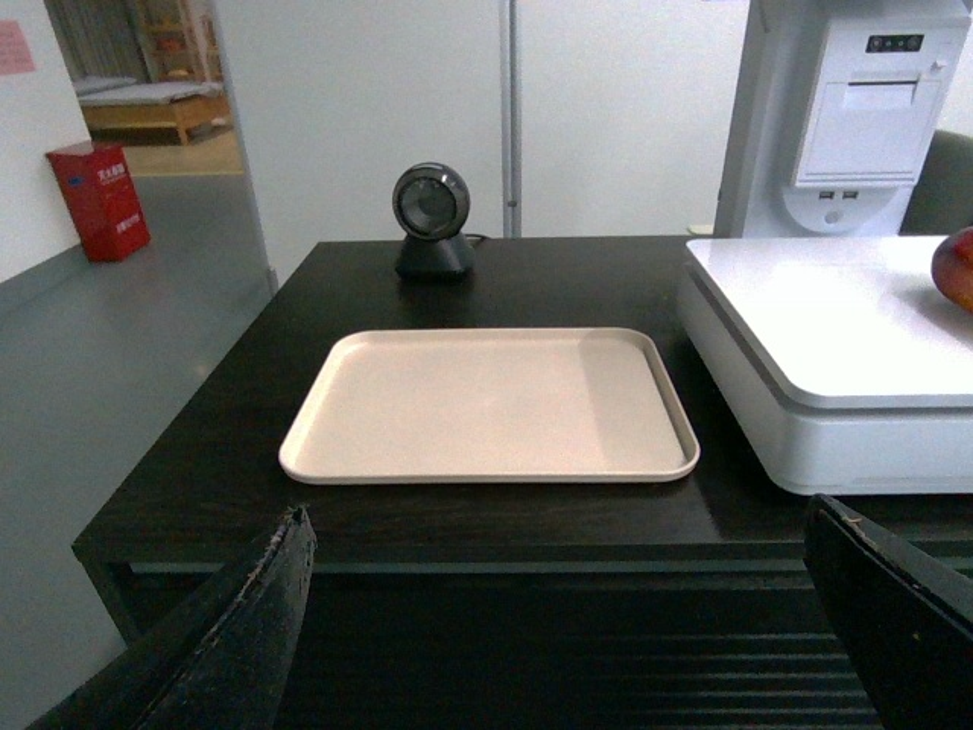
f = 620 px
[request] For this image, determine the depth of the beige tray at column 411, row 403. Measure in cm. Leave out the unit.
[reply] 51.6
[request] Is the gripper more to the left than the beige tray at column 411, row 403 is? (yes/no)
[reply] No.
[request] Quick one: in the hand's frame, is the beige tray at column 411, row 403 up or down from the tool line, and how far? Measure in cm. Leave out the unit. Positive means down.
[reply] 21.1
